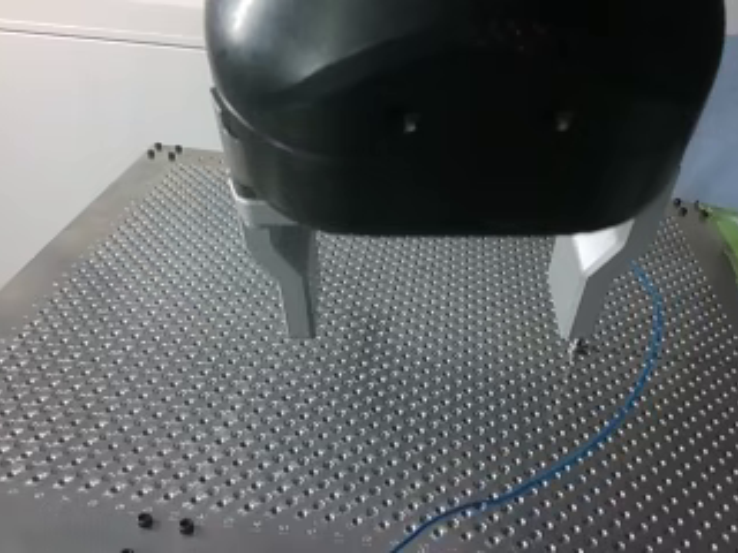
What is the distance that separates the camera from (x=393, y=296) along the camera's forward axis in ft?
2.50

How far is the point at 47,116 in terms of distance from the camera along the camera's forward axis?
1603 mm

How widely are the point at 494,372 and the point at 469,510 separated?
0.563ft

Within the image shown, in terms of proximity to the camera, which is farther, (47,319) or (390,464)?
(47,319)

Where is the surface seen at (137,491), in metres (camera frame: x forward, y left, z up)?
(0.517, 0.171, -0.159)

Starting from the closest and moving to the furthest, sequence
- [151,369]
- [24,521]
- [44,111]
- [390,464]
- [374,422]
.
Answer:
[24,521], [390,464], [374,422], [151,369], [44,111]

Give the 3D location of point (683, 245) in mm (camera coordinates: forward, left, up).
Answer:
(902, -407, 40)

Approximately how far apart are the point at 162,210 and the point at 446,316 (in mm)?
402

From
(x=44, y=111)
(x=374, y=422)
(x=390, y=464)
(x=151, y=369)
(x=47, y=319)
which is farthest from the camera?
(x=44, y=111)

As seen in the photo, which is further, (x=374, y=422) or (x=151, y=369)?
(x=151, y=369)

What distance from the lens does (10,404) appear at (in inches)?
23.19

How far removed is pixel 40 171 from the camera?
167.6 centimetres

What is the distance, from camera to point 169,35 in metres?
1.48

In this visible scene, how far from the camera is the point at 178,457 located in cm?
54.9

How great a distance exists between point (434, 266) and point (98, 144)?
1089mm

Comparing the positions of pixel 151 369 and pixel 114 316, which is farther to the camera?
pixel 114 316

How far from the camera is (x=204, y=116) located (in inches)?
60.73

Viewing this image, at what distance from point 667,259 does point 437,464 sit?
0.48 m

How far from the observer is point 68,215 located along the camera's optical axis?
1.73 meters

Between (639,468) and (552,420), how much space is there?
8.0cm

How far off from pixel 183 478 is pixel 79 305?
0.27 metres

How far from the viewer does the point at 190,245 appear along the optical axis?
82.8cm

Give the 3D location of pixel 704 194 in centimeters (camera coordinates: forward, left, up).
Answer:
(116.4, -55.8, 13.6)
